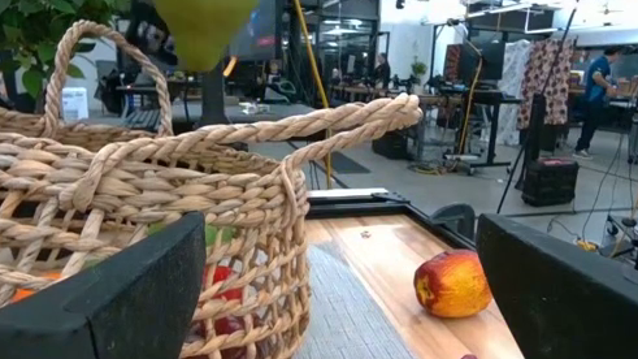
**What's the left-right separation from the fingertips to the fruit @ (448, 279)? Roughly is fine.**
It's 0.14 m right.

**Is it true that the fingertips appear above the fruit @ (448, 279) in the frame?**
Yes.

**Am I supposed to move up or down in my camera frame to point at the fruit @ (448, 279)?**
Move the hand down.

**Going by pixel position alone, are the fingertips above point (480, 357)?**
Yes.

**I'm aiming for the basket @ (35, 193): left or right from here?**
Left.

